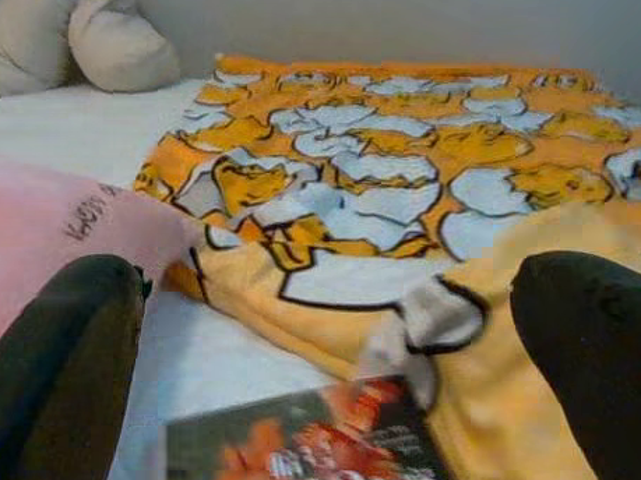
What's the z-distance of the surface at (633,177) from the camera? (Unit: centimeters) Its depth is about 65.0 cm.
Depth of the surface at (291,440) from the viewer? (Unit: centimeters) That's 29.2 cm.
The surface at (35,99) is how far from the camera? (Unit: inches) Somewhere near 38.6 in.
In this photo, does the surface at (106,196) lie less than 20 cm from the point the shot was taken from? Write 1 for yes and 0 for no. 0
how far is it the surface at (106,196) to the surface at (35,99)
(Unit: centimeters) 76.1 cm
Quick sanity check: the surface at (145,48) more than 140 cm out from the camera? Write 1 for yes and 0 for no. 0
